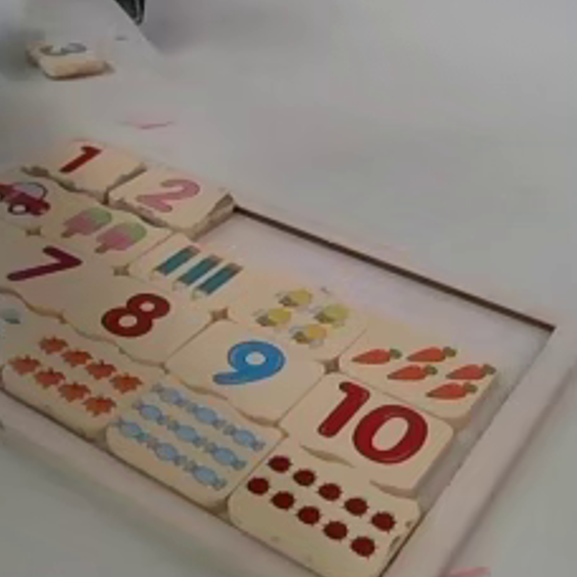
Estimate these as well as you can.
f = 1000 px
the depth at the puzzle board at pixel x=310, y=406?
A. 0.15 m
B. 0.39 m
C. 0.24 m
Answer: C. 0.24 m
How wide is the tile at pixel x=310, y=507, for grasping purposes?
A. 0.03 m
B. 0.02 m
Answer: A. 0.03 m
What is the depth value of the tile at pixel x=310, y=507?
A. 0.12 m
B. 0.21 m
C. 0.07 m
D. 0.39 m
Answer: B. 0.21 m
